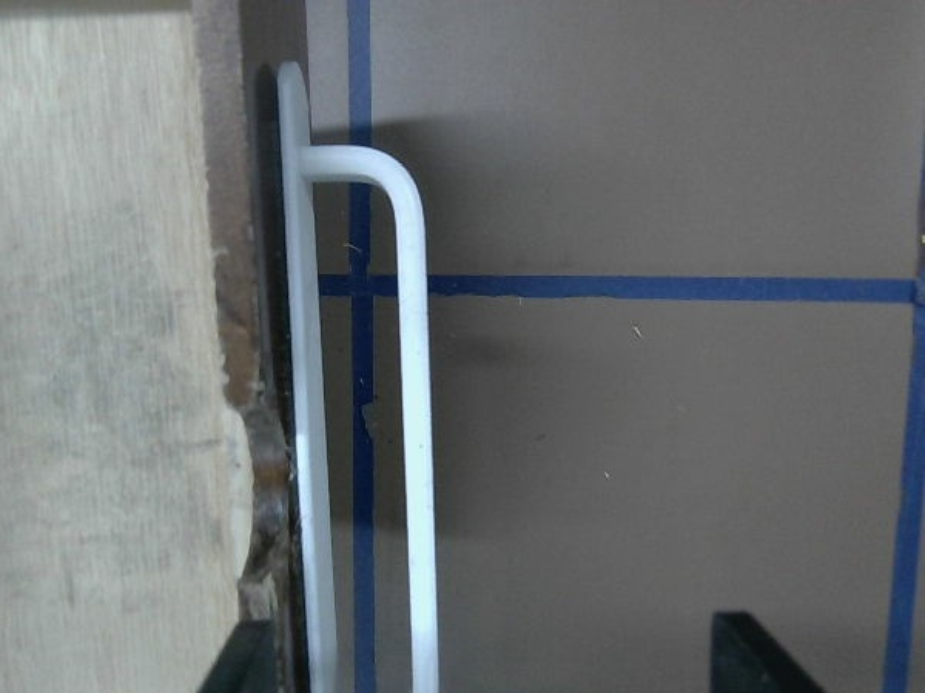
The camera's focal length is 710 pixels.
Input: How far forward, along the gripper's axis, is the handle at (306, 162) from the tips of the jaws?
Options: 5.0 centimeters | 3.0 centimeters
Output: 3.0 centimeters
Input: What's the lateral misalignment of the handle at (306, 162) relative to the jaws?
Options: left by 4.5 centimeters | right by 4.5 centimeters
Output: left by 4.5 centimeters
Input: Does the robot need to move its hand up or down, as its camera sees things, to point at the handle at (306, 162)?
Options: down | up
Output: up
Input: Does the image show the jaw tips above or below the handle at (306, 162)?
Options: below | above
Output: below
